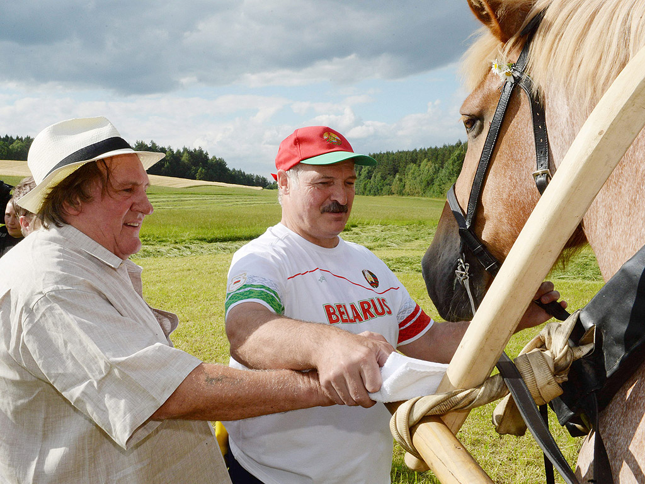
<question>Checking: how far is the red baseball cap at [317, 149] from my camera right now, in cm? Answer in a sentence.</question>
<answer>The red baseball cap at [317, 149] has a depth from the camera of 154.1 cm.</answer>
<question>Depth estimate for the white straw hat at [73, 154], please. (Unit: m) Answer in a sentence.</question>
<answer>The z-distance from the camera to the white straw hat at [73, 154] is 1.290 m.</answer>
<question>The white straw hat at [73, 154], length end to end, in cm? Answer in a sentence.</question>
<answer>From one end to the other, the white straw hat at [73, 154] is roughly 33.0 cm.</answer>
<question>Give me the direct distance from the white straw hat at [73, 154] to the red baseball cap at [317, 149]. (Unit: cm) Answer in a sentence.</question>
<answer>The white straw hat at [73, 154] and the red baseball cap at [317, 149] sit about 57.0 cm from each other.</answer>
